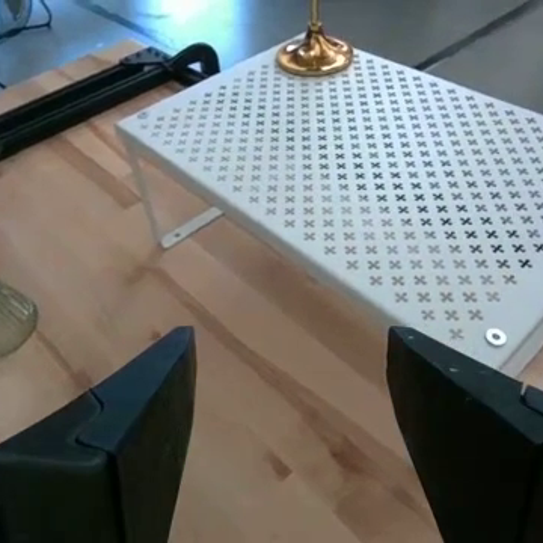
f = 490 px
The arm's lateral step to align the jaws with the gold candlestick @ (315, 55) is 4.0 cm to the right.
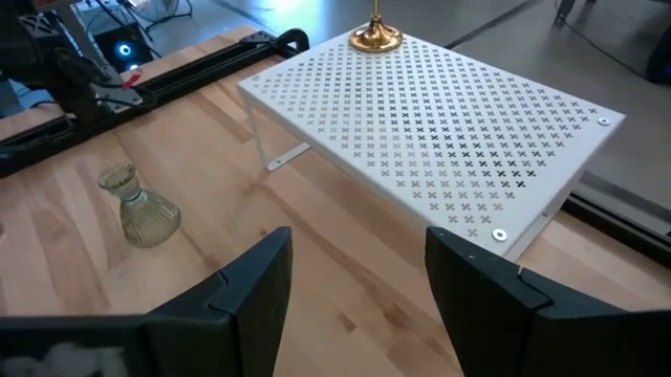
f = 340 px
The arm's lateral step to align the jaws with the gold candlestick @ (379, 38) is 4.3 cm to the right.
